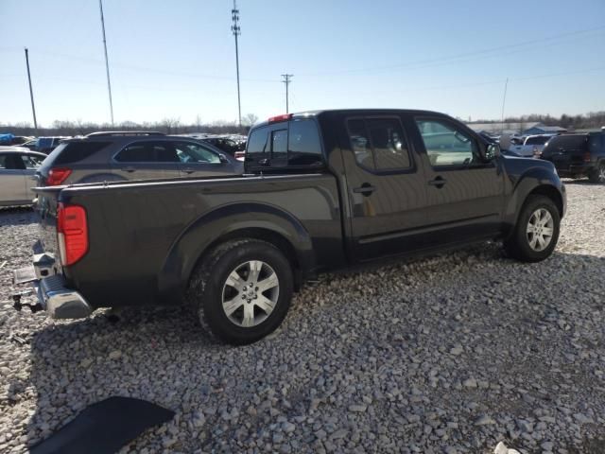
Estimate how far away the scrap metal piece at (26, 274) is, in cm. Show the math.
Edges: (13, 276), (36, 276)
Actual size ≈ 18.5 cm
Size in pixels = 36 - 13 = 23 px
Focal length ≈ 450 px
Depth = focal length × actual size / size in pixels = 450 × 18.5 / 23 = 362.0 cm
